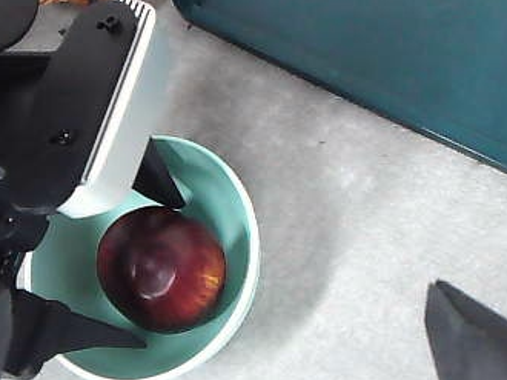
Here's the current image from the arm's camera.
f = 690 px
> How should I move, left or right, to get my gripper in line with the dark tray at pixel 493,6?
right
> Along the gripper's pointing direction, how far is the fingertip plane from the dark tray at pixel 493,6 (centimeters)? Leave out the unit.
27.0
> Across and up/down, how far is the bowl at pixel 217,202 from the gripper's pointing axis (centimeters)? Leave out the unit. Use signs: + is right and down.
-0.1, 8.9
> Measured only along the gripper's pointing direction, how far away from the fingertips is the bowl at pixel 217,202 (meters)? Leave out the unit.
0.221
